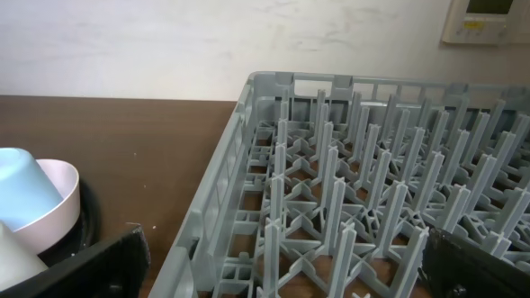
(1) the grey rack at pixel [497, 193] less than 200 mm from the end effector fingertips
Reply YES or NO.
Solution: NO
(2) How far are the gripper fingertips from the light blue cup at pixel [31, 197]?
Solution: approximately 284 mm
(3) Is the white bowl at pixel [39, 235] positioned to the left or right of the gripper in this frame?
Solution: left
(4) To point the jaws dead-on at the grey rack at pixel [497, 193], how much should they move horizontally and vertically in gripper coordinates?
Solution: right 260 mm, down 142 mm
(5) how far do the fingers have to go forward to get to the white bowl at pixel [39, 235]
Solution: approximately 126 mm
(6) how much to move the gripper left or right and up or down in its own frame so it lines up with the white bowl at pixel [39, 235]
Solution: left 223 mm, down 119 mm
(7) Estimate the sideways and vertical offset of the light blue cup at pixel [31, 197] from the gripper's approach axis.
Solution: left 231 mm, down 89 mm
